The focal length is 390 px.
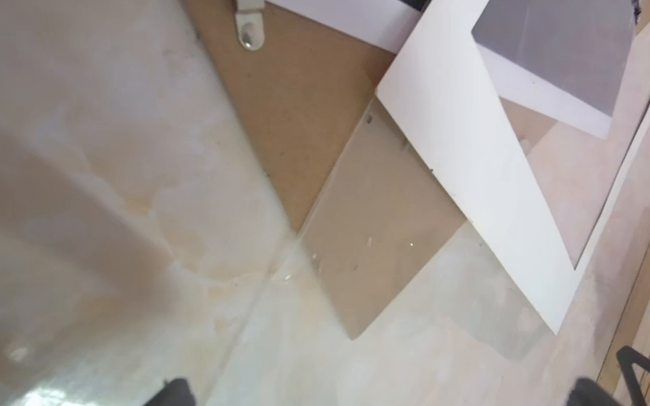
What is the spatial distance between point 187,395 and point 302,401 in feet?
0.238

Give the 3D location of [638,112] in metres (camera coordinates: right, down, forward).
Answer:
(0.285, -0.077, 0.317)

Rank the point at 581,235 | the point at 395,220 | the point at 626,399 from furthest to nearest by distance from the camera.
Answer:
the point at 626,399 > the point at 581,235 > the point at 395,220

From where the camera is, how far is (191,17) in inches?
3.91

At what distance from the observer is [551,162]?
0.235 meters

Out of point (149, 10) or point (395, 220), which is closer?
point (149, 10)

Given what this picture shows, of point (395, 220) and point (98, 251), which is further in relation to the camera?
point (395, 220)

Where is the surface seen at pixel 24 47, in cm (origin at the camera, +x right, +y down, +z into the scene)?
(-5.9, -3.0, 8.6)

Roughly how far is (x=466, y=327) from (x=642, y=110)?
0.277m

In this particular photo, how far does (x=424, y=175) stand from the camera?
0.165 meters

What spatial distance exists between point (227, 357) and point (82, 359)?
0.040 m

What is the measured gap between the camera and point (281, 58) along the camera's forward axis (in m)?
0.114

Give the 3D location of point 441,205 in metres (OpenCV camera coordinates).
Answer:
(0.055, 0.001, 0.178)

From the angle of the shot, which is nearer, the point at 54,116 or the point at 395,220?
the point at 54,116

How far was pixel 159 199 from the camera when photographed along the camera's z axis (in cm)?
10.9

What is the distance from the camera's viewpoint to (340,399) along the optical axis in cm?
17.5

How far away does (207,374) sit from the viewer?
5.25 inches

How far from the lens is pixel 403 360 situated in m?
0.197

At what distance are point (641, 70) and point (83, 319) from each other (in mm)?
402

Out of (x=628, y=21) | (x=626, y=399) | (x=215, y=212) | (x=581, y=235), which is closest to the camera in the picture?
(x=215, y=212)

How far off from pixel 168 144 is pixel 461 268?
6.23 inches

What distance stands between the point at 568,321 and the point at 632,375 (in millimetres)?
95

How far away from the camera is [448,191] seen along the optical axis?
6.84 inches
